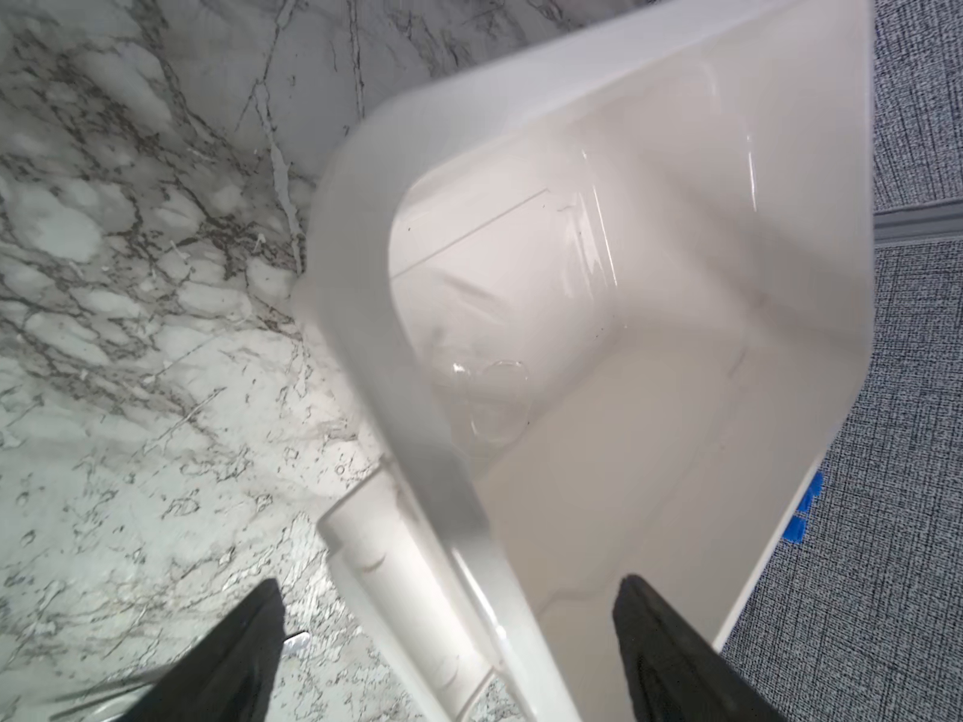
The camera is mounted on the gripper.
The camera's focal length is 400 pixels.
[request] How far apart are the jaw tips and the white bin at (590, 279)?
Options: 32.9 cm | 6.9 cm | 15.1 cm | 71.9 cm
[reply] 32.9 cm
